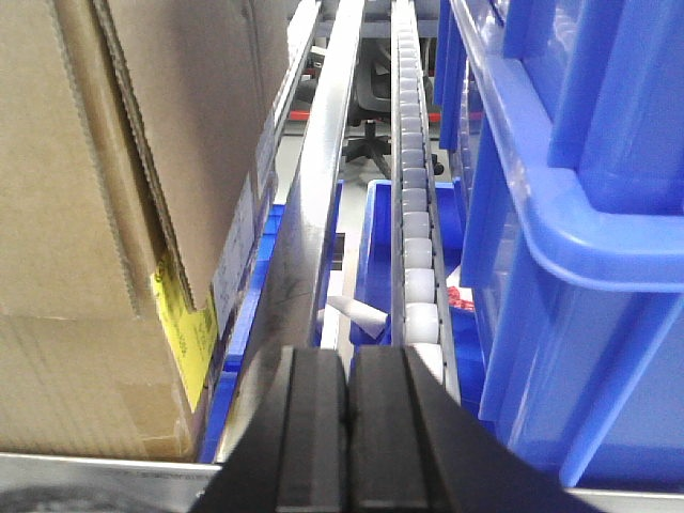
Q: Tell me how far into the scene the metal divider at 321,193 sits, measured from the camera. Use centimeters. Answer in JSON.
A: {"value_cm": 41.5}
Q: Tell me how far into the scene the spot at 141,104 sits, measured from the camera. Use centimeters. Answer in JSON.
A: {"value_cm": 16.9}
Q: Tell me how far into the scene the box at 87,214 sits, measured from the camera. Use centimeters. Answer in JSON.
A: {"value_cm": 16.9}
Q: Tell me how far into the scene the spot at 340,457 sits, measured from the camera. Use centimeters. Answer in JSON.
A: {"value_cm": 7.9}
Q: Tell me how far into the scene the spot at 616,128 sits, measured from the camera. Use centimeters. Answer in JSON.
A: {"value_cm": 16.3}
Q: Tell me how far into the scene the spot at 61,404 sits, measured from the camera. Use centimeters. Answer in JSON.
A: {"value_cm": 24.1}
